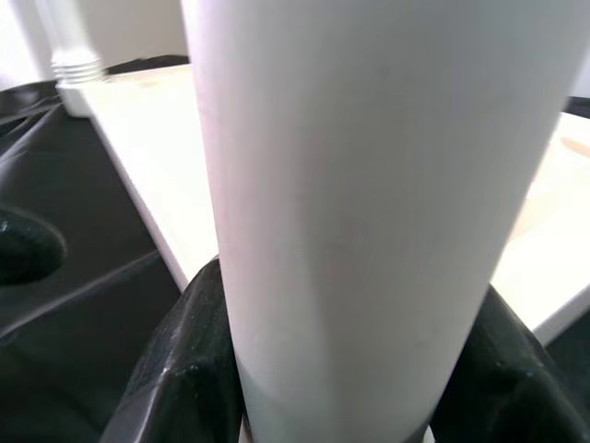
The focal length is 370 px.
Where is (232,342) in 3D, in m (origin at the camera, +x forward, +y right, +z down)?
(0.061, -0.010, 0.021)

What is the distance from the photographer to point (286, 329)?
0.052 m

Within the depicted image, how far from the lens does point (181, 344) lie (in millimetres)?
57

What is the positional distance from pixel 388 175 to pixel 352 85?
0.039 feet

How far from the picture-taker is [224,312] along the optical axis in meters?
0.063

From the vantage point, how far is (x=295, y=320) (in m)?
0.052

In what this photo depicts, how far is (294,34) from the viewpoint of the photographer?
0.135 feet

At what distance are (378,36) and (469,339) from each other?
4.6 cm

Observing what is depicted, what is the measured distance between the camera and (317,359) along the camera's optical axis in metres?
0.053

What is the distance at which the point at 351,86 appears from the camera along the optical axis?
42 millimetres

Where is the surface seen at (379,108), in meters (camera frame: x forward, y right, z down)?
(0.043, 0.010, -0.012)

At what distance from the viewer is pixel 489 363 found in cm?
5.6

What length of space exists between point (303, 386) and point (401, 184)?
0.033 m

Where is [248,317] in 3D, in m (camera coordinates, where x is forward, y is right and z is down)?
(0.055, -0.007, 0.015)

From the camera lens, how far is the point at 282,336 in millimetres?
53

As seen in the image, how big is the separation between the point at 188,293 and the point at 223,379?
0.055 ft

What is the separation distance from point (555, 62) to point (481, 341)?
4.0 centimetres

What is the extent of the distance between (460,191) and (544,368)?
1.24 inches
